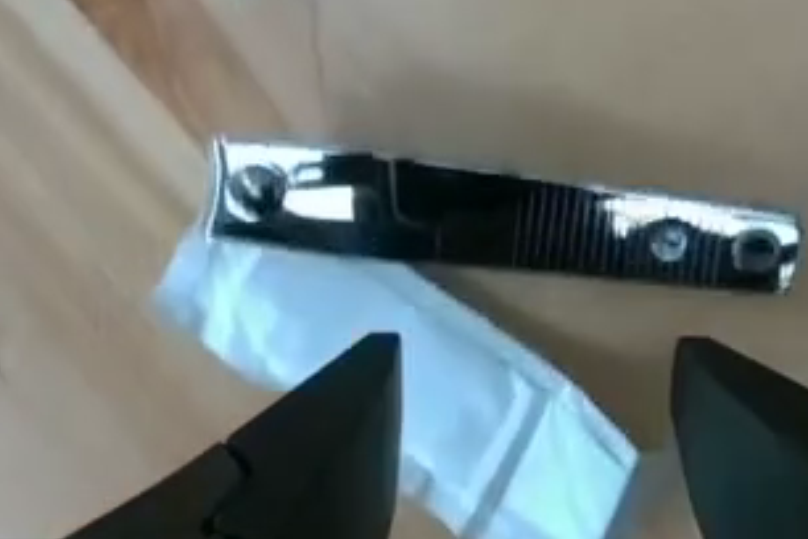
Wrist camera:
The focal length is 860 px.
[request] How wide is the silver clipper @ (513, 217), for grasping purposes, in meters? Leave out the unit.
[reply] 0.013
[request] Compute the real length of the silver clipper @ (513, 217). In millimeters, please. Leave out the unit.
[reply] 81
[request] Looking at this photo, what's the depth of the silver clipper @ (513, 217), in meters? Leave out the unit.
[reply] 0.118
